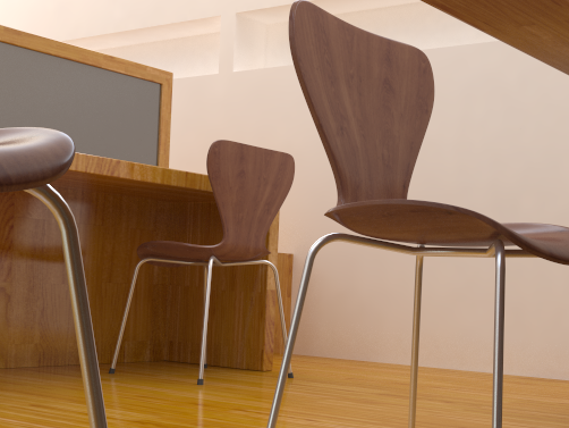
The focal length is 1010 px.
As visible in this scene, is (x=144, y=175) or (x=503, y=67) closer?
(x=144, y=175)

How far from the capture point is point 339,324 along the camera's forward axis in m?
4.01

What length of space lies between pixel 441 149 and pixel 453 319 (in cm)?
64

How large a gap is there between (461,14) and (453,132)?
111 inches

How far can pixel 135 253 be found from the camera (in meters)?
3.44

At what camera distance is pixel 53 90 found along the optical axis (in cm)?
324

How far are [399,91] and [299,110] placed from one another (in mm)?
2617

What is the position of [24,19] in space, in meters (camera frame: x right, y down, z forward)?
(-1.36, -1.01, 5.42)

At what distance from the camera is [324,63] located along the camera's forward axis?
4.81 ft

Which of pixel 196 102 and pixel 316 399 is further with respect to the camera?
pixel 196 102

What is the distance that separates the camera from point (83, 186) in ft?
10.2

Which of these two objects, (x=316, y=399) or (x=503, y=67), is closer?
(x=316, y=399)

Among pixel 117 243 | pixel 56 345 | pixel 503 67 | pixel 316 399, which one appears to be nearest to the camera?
pixel 316 399

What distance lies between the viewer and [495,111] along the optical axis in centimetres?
367

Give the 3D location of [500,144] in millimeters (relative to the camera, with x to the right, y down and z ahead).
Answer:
(784, -250, 3642)

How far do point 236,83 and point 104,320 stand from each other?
1.51 m

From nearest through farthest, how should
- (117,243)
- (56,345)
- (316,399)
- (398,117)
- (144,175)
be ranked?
(398,117) → (316,399) → (144,175) → (56,345) → (117,243)

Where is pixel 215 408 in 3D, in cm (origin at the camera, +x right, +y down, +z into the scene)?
(-16, 44, 226)

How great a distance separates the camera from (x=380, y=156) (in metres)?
1.55

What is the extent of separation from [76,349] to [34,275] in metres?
0.29

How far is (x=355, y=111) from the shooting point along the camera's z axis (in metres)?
1.52

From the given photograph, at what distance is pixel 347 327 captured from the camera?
3990 mm

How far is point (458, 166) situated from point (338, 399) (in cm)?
145
